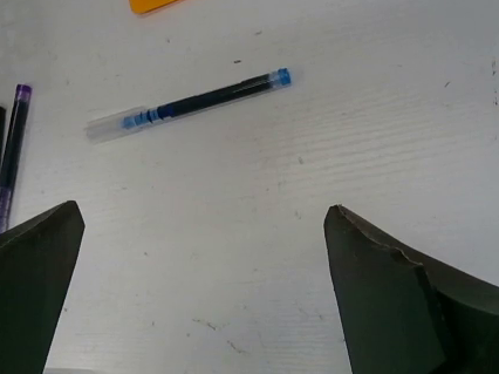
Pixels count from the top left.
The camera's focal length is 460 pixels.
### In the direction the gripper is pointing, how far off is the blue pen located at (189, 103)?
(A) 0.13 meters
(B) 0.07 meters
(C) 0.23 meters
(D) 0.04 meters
A

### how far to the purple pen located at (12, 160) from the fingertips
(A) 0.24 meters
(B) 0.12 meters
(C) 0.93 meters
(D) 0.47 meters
A

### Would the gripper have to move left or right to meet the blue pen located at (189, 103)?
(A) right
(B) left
B

